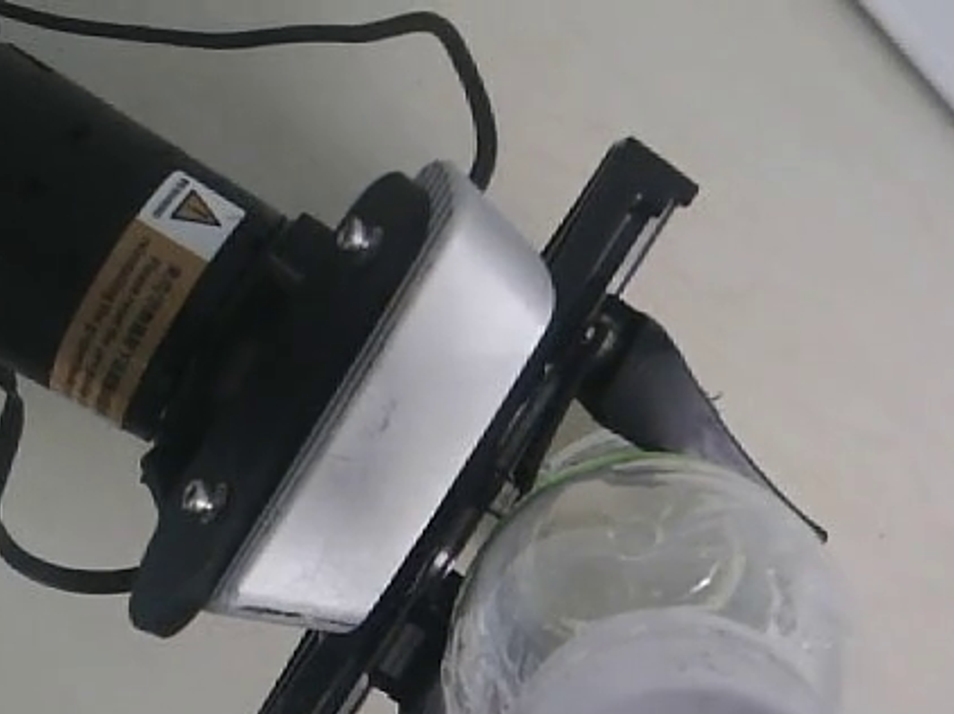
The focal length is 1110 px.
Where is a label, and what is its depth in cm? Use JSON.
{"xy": [145, 283], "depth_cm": 20.8}
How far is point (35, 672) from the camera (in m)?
0.33
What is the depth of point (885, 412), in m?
0.32
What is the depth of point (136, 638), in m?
0.33
